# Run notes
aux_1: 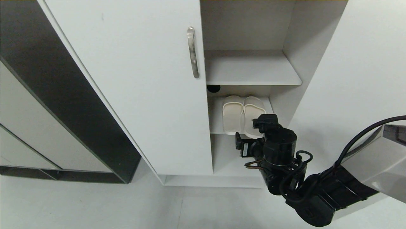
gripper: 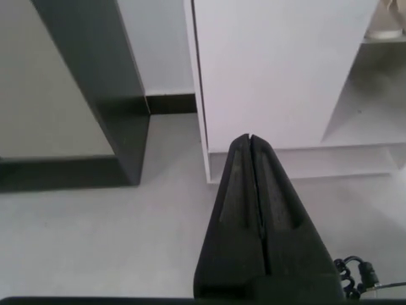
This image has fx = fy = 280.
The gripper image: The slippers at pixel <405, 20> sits 46.9 cm from the camera.
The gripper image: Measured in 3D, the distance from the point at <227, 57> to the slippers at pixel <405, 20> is 33.8 cm.
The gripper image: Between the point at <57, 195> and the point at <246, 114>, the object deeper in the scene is the point at <57, 195>.
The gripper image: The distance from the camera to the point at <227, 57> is 44.5 cm.
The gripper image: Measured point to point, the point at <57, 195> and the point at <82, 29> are 45.5 cm apart.
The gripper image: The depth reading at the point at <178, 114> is 91.8 cm.
